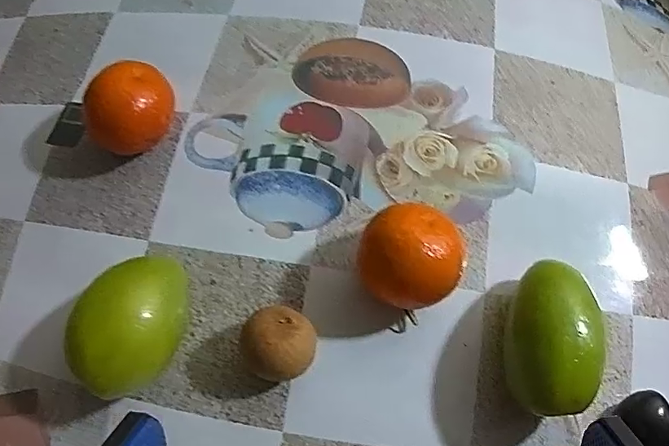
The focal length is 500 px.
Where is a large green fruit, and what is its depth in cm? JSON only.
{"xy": [552, 323], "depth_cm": 15.0}
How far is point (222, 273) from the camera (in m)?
0.182
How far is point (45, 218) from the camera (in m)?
0.183
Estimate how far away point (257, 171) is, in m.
0.195
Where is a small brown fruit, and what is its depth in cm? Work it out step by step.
Position in the image: (276, 337)
Edges: (267, 306), (291, 378)
Size in the image = √((291 - 267)² + (378 - 306)²) = 76 px
True size ≈ 2.4 cm
Depth = focal length × true size / size in the image = 500 × 2.4 / 76 = 15.8 cm
